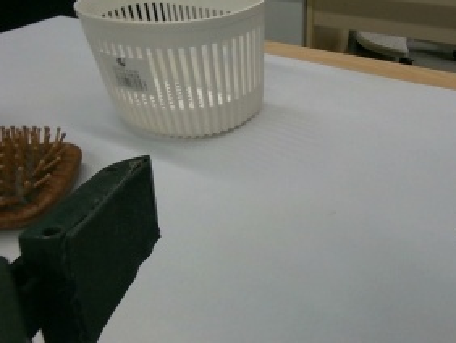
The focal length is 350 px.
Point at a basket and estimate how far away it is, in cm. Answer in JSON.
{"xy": [173, 34], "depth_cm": 24.0}
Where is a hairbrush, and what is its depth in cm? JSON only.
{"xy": [5, 167], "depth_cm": 22.8}
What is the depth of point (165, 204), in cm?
23.8
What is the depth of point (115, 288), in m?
0.074
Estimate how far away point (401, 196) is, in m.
0.239
